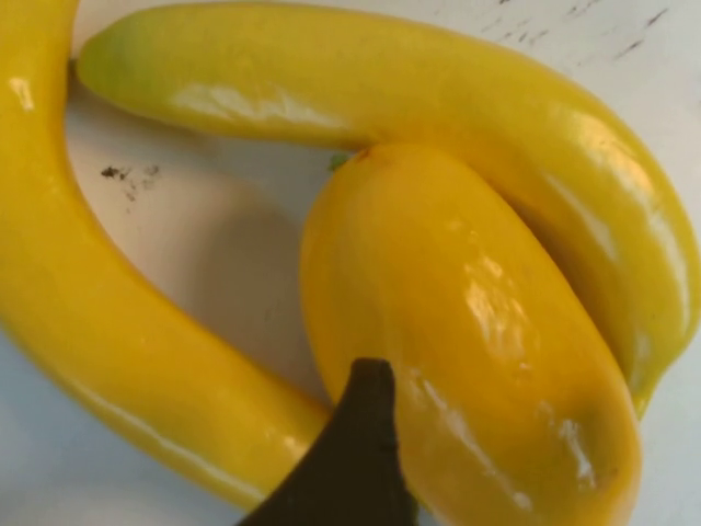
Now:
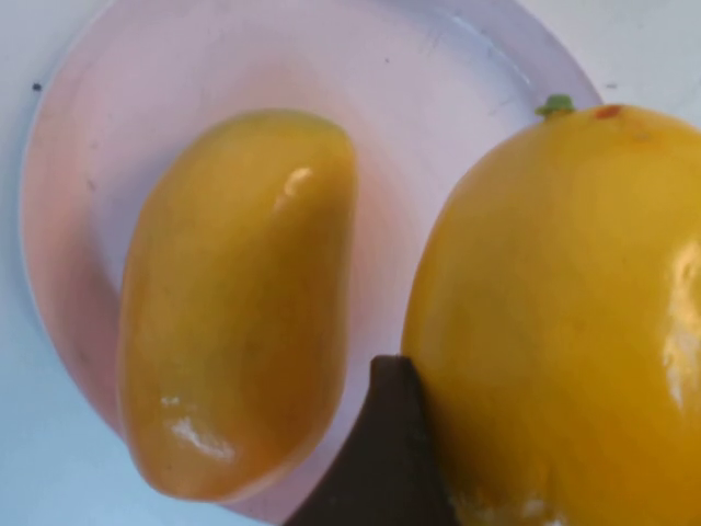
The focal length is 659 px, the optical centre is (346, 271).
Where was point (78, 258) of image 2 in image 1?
out of view
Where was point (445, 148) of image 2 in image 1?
out of view
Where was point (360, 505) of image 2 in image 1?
on the gripper
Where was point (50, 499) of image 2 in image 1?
out of view
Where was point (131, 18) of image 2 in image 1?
out of view
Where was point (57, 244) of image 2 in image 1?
out of view
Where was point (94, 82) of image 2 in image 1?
out of view
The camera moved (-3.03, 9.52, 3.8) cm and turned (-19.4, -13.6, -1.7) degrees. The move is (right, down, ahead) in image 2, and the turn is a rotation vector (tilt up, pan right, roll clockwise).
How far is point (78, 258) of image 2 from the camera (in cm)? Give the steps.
Same point in image 1: out of view, so can't triangulate
Depth ~ 22.9 cm
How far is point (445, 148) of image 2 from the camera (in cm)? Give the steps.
Same point in image 1: out of view, so can't triangulate
Depth ~ 19.5 cm
